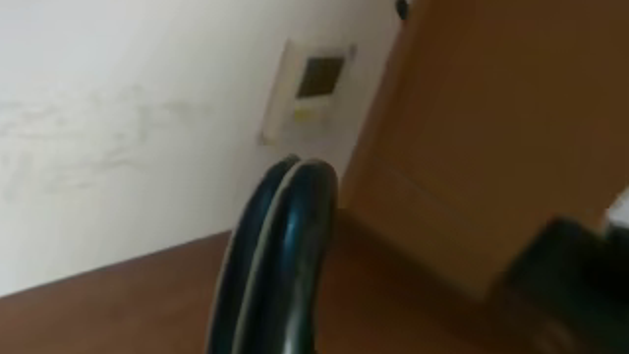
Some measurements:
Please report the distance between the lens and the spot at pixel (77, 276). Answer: 65.7 centimetres.
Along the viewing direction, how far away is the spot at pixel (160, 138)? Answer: 66.0 centimetres.
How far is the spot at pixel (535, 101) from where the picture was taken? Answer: 84.3 centimetres.
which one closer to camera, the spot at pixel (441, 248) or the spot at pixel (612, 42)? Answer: The spot at pixel (612, 42).
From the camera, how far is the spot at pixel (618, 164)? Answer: 79.1 centimetres.
